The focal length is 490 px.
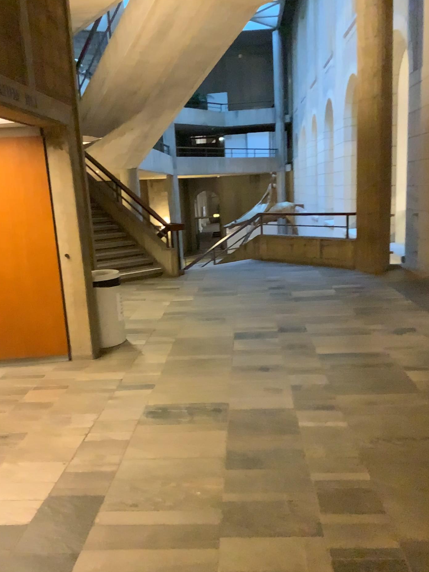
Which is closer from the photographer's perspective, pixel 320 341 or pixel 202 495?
pixel 202 495

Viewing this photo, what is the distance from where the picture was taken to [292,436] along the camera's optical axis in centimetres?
295

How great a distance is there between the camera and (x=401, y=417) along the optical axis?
310cm

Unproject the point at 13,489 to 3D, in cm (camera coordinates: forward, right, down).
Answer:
(258, -106, 107)

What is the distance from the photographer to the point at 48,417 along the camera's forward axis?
3391 mm

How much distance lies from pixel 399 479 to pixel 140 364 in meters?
2.44

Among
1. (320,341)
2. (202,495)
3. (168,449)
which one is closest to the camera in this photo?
(202,495)

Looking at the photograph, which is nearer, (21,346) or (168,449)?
(168,449)

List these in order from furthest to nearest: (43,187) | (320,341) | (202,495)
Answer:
(320,341) → (43,187) → (202,495)

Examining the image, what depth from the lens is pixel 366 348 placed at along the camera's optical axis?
14.4 ft

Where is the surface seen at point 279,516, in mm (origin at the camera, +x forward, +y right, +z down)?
(2256, 295, 1057)

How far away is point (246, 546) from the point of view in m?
2.09

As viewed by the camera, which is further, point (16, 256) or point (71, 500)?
point (16, 256)

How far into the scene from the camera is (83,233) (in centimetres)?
443

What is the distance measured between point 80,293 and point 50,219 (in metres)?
0.71

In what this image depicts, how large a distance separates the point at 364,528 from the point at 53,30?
15.4ft

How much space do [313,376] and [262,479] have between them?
1.44 m

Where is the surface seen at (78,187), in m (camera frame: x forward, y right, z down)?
(4.29, -1.20, -0.87)

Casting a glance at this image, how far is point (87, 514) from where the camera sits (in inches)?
92.4

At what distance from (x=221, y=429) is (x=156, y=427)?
422 mm

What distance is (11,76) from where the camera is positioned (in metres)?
3.64

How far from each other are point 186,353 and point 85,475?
195 cm

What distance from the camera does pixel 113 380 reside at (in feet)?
13.1
